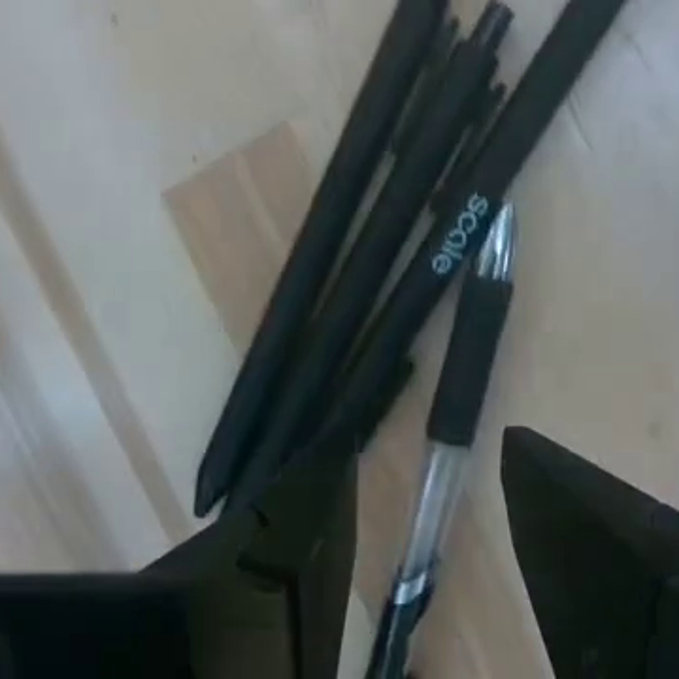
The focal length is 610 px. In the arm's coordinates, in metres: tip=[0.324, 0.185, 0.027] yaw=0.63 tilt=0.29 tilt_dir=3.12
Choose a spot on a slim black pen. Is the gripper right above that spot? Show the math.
Slim black pen: at (487, 291)
Spot straight below the gripper: (453, 400)
Error right in the picture ≈ 0.007 m
Error up in the picture ≈ 0.026 m
Picture right, in the arm's axes = (cos(yaw), sin(yaw)) = (cos(0.63), sin(0.63)) = (0.808, 0.589)
Picture up, in the arm's axes = (-sin(yaw), cos(yaw)) = (-0.589, 0.808)
Move = error right · picture right + error up · picture up = 0.007 · (0.808, 0.589) + 0.026 · (-0.589, 0.808) = (-0.010, 0.025) m
New position = tip + move = (0.324, 0.185) + (-0.010, 0.025) = (0.314, 0.210) m
Distance to move = √((-0.010)² + 0.025²) = 0.027 m
Lined up (within 0.02 m)? 0.027 ≥ 0.02, so no
